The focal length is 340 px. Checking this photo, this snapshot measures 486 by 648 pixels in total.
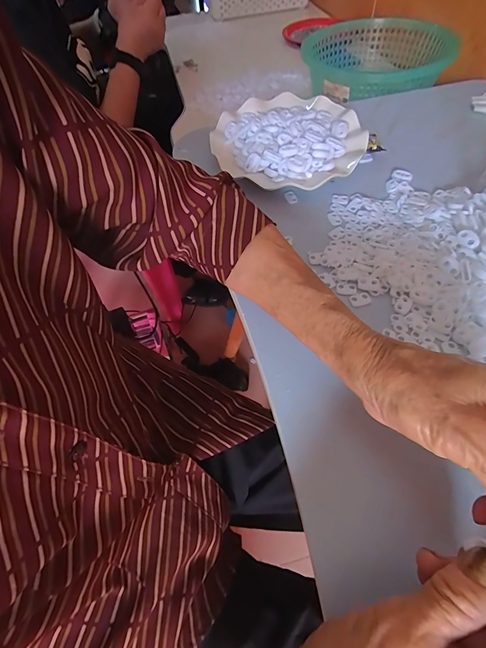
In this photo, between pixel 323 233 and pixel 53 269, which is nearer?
pixel 53 269

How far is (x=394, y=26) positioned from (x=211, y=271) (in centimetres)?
64.6

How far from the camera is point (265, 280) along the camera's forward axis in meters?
0.254

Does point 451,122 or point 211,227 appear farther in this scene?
point 451,122

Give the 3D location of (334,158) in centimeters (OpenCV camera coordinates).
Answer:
(10.7, -19.3, 39.8)

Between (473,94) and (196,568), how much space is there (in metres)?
0.684

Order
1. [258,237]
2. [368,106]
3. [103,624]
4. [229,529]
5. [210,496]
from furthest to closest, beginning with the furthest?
[368,106] > [229,529] > [210,496] > [103,624] > [258,237]

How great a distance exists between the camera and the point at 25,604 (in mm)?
229

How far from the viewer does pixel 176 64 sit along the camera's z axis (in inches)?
31.78

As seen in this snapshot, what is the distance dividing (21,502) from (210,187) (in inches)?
10.03

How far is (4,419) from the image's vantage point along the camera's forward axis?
0.602 ft

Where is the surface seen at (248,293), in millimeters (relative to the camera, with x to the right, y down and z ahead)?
(4, -24, 276)

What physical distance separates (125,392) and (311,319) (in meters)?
0.187

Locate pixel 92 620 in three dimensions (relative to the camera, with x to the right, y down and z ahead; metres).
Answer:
(-0.129, 0.255, 0.295)

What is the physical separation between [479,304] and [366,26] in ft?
2.095

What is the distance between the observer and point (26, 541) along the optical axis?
204 mm

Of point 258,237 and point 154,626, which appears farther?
point 154,626

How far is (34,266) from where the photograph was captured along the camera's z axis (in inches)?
8.43

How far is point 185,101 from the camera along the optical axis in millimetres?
702

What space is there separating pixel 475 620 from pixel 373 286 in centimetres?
23.5

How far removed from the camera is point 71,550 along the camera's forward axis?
0.249m

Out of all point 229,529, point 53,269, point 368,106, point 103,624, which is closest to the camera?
point 53,269

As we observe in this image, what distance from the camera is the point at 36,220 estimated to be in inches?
7.91
